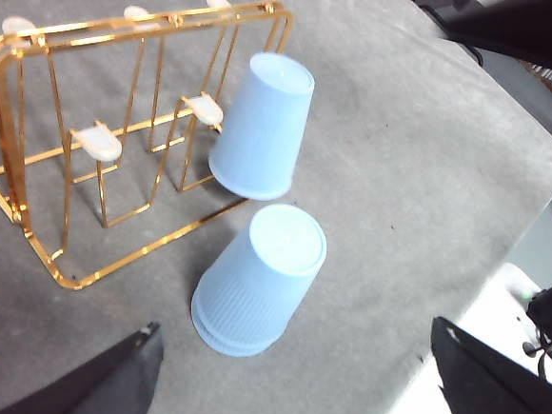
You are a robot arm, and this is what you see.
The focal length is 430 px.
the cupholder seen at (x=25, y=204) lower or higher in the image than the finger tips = higher
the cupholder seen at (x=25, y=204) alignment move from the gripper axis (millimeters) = left 202, down 24
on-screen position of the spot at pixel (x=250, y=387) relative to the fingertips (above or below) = below
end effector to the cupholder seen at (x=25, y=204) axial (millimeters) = 200
